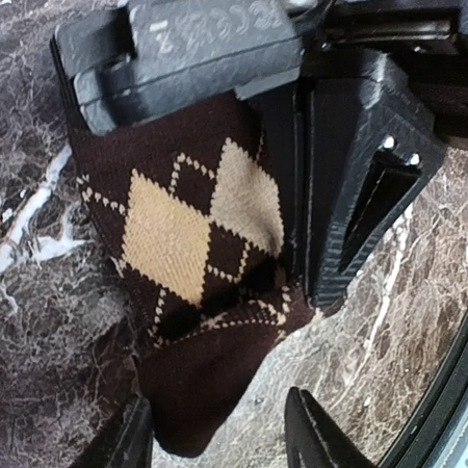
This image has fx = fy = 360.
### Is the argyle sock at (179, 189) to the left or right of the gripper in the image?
Left

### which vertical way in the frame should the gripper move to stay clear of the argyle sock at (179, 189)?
Down

